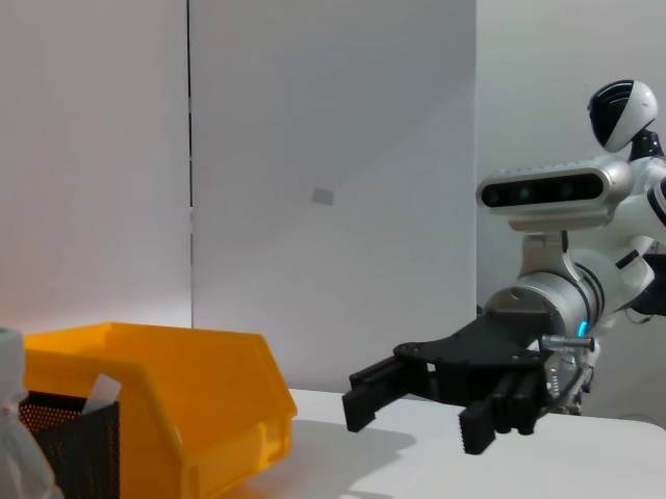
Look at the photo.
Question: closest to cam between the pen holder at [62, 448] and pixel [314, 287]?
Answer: The pen holder at [62, 448].

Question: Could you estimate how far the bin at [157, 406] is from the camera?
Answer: 41.4 centimeters.

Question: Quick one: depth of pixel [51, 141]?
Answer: 65.5 centimeters.

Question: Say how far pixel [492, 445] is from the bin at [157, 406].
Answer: 34.8 centimeters.

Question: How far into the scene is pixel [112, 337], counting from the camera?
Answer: 60.7 centimeters.

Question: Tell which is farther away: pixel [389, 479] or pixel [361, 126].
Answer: Pixel [361, 126].

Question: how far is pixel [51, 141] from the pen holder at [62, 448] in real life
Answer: 41.6 centimeters.

